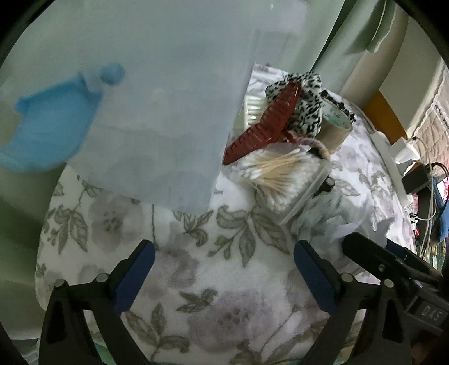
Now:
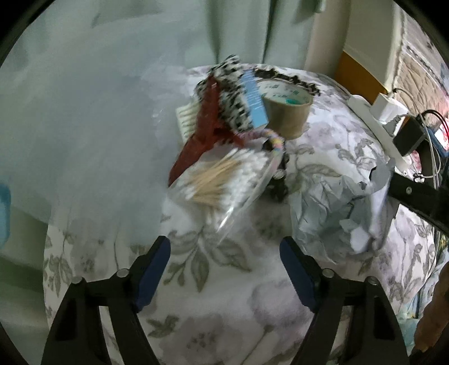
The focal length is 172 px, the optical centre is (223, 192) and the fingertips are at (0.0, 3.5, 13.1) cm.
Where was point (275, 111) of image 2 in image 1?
[322, 127]
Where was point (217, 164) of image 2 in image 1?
[282, 156]
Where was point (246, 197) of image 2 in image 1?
[303, 190]
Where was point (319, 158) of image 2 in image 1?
[345, 176]
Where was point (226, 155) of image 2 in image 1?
[291, 151]
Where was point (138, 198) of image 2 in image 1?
[188, 166]
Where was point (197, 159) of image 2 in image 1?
[261, 147]
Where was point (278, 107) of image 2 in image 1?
[326, 125]
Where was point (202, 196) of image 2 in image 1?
[264, 180]
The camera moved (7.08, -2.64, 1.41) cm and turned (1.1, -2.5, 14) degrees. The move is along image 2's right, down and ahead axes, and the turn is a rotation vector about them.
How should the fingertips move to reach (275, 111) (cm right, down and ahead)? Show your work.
Match in image 1: (322, 127)
Lens distortion: too large to triangulate
Depth ≈ 20.5 cm
Right of the camera ≈ 6.9 cm
Down from the camera ≈ -10.7 cm
From the fingertips = (right, down, depth) − fingertips = (6.9, -10.7, 20.5) − (0.0, 3.5, 13.1) = (6.9, -14.2, 7.4) cm
Would closing now pinch that exact spot? no
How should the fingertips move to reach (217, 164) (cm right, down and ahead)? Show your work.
Match in image 1: (282, 156)
Lens distortion: small
With the camera's turn undone = (282, 156) rotated by (-1.1, 2.5, -14) degrees = (280, 145)
Shift in x = 280 − 217 = 63 px
Pixels from centre = 280 − 223 = 57 px
Depth = (focal length × move right − pixels from centre × move ahead) ÷ shift = (172 × 7.08 − 57 × 1.41) ÷ 63 = (1217.76 − 80.37) ÷ 63 = 1137.39 ÷ 63 = 18.1 cm
Right of the camera = (x − centre x) × depth ÷ focal length = (217 − 223) × 18.1 ÷ 172 = -0.6 cm
Down from the camera = (y − centre y) × depth ÷ focal length = (164 − 192) × 18.1 ÷ 172 = -2.9 cm
From the fingertips = (right, down, depth) − fingertips = (-0.6, -2.9, 18.1) − (0.0, 3.5, 13.1) = (-0.6, -6.4, 5.0) cm
Would closing now pinch that exact spot? no
